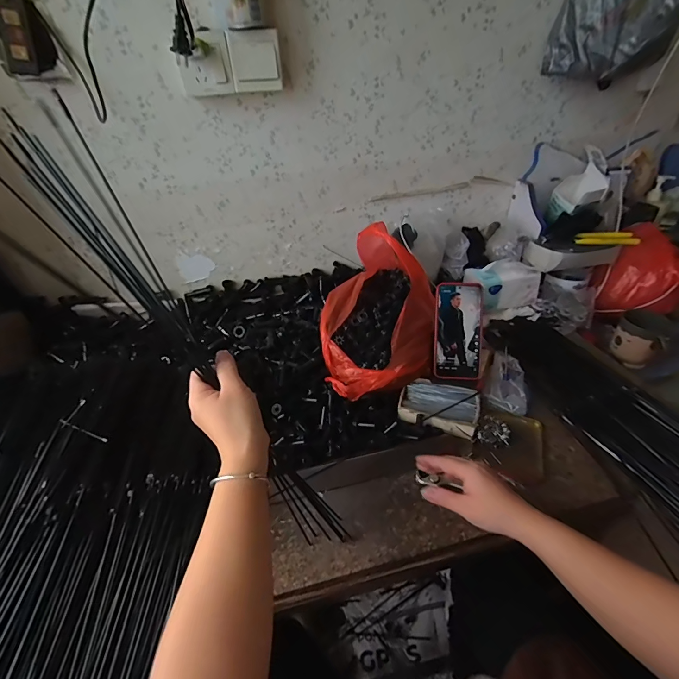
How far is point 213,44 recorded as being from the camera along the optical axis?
1.963 ft

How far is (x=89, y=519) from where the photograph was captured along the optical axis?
423 mm

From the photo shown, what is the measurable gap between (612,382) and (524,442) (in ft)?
0.689

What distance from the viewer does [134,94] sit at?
0.639 metres

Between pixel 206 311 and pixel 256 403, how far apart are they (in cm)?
53.6

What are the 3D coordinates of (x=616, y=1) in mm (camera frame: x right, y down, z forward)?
(501, -611, 650)

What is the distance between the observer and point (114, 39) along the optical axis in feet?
1.939

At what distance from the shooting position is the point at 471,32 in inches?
28.42

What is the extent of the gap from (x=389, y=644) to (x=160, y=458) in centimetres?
94.0

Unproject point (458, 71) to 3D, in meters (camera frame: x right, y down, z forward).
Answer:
(0.250, -0.562, 0.754)

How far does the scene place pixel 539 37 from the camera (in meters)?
0.750

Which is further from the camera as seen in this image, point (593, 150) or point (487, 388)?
point (593, 150)

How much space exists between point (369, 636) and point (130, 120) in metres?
1.390

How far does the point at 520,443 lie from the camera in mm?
573

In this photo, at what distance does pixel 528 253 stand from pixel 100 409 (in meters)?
0.943

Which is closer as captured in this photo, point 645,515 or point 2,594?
point 2,594

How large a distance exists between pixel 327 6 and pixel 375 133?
0.739ft

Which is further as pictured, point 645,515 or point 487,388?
point 487,388

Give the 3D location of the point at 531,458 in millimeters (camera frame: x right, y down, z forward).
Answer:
(297, 184, 557)

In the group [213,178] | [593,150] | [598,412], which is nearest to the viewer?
[598,412]

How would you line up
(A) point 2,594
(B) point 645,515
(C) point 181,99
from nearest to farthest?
(A) point 2,594
(B) point 645,515
(C) point 181,99

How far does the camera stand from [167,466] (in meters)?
0.504

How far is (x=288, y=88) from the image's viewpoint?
69.5cm
